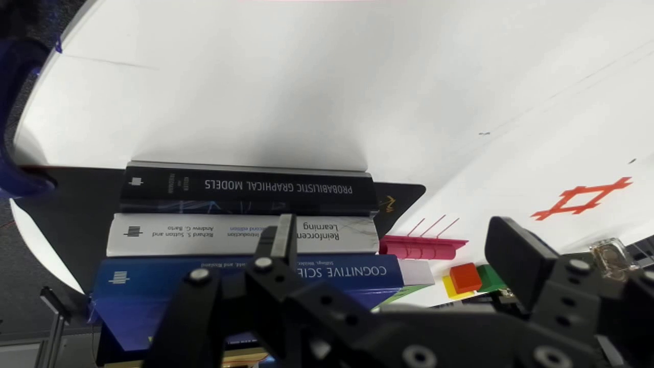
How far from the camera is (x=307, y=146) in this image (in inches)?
13.20

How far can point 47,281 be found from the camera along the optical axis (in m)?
2.33

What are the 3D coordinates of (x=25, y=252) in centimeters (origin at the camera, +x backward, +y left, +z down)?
(-194.3, 164.5, 38.1)

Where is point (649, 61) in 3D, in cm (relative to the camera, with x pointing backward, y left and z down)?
(-30.9, -28.9, -10.8)

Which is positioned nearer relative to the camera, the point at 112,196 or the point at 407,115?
the point at 407,115

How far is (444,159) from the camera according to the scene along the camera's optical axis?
15.41 inches

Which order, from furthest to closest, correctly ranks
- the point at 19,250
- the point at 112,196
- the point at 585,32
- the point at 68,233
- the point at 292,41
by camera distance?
the point at 19,250
the point at 68,233
the point at 112,196
the point at 585,32
the point at 292,41

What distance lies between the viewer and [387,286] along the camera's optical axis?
0.33 m

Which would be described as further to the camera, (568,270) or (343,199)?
(343,199)

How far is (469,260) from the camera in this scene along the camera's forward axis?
74.8 cm

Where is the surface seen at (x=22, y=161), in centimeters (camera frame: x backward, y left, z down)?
(-29.1, 24.9, -1.9)

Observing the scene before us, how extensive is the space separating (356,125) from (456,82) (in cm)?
9.1

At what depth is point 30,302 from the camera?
8.447 feet

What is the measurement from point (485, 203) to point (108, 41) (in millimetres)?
488

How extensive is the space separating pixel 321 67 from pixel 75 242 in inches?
14.40

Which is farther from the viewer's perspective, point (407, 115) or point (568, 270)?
point (407, 115)

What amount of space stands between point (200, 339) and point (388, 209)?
0.41 meters

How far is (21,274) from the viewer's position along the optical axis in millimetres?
2167

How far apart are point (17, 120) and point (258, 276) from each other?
271 millimetres

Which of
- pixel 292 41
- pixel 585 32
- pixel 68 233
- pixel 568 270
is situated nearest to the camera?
pixel 568 270

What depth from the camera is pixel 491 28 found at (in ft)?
0.83

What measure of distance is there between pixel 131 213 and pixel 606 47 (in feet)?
1.36

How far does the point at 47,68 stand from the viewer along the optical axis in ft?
0.74
